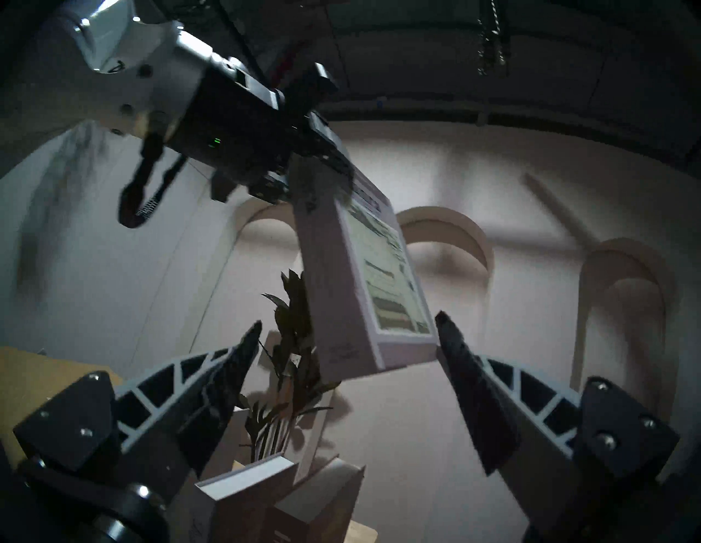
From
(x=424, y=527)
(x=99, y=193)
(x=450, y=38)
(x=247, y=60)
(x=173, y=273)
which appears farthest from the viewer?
(x=450, y=38)

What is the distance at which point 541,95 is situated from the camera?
292.9cm

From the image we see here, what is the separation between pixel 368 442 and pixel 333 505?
155.3 centimetres

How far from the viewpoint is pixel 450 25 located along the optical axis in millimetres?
2560

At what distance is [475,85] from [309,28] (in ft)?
7.716

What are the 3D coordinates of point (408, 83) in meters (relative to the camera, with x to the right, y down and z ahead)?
(0.863, -2.662, 3.451)

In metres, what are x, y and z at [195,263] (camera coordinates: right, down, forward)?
(-1.271, -0.080, 2.160)

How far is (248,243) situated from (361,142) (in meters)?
1.302

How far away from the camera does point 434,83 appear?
331.7cm

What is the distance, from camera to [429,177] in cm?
184.2

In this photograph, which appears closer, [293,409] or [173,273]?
[293,409]

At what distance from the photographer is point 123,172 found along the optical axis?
1692 millimetres

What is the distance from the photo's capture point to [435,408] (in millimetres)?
1510

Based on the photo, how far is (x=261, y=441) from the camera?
1442 mm

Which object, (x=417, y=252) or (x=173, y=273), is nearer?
(x=417, y=252)

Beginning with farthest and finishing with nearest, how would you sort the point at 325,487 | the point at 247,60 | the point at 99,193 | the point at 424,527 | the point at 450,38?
1. the point at 450,38
2. the point at 247,60
3. the point at 99,193
4. the point at 424,527
5. the point at 325,487

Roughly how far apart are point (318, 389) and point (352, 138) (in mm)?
1931

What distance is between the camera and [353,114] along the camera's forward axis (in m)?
2.273

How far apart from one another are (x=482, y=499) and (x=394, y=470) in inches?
20.53

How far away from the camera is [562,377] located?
1.211m

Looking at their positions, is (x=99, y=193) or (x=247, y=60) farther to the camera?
(x=247, y=60)

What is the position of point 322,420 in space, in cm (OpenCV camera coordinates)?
(-15.5, 92.6, 161.3)

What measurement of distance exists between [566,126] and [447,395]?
2.118 meters
